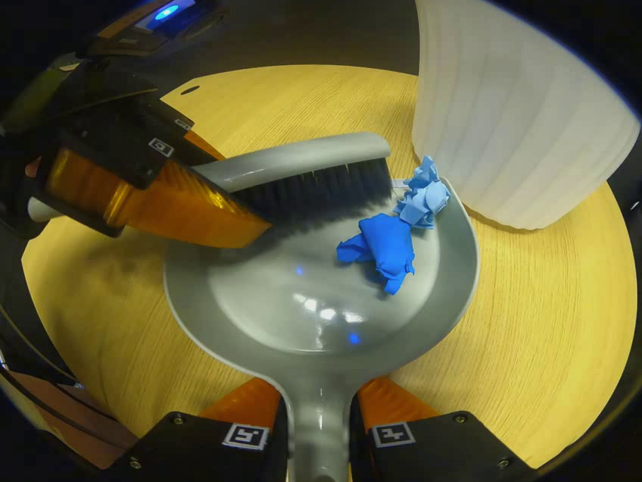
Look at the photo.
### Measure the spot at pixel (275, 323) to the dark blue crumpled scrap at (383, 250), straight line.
8.5 centimeters

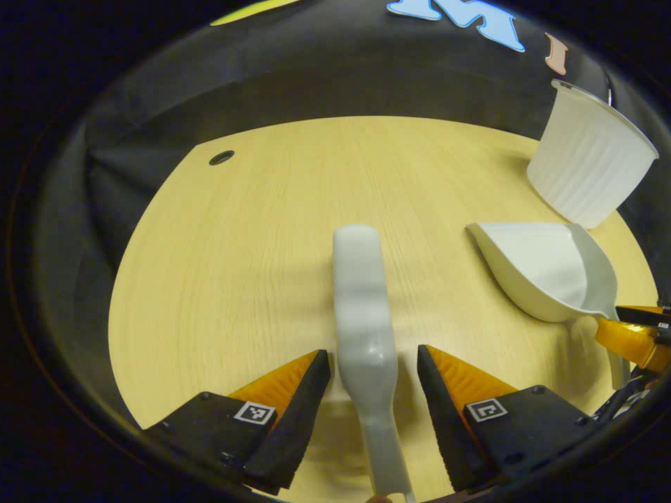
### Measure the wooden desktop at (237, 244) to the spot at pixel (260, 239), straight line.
2.7 centimeters

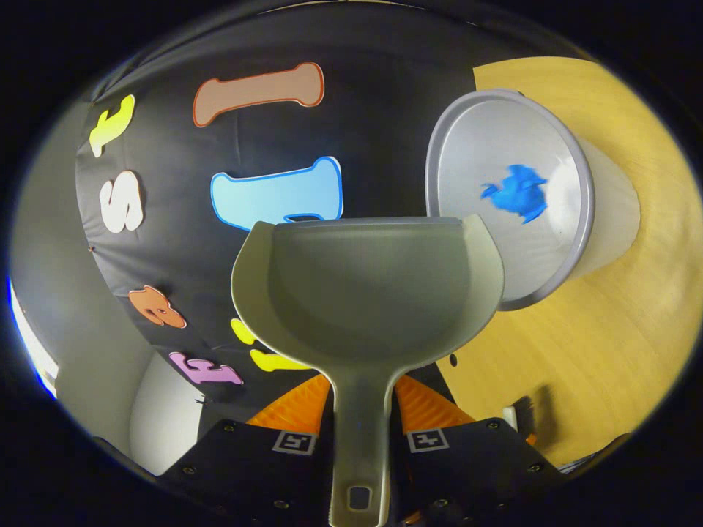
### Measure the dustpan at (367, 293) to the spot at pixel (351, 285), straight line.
1.2 centimeters

